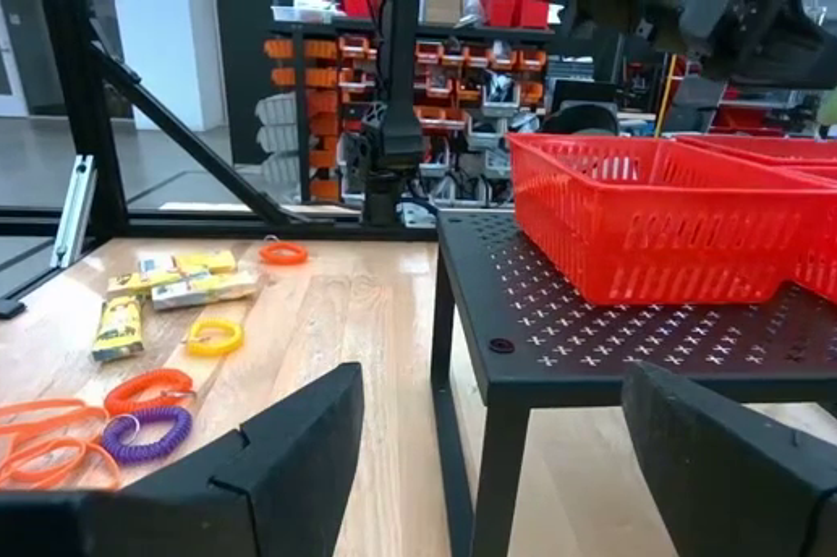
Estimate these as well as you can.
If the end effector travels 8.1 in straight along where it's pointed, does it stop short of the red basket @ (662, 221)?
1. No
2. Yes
1
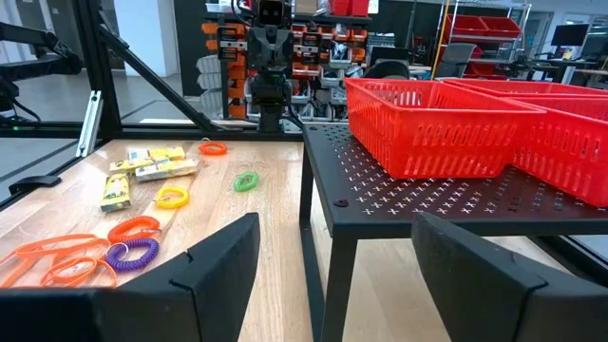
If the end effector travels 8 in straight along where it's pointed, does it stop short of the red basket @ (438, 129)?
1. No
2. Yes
1
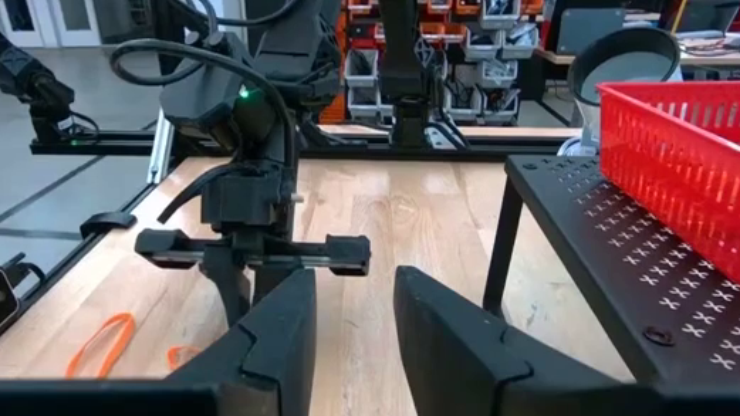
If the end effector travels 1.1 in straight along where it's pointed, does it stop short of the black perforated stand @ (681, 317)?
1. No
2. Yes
2
